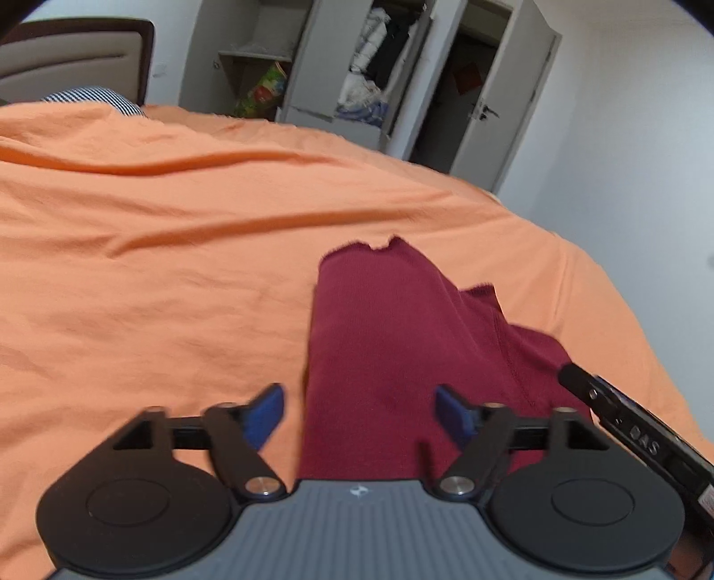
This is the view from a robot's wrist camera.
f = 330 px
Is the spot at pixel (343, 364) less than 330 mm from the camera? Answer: yes
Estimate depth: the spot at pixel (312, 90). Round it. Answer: 89 in
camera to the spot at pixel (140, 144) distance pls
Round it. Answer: 19 in
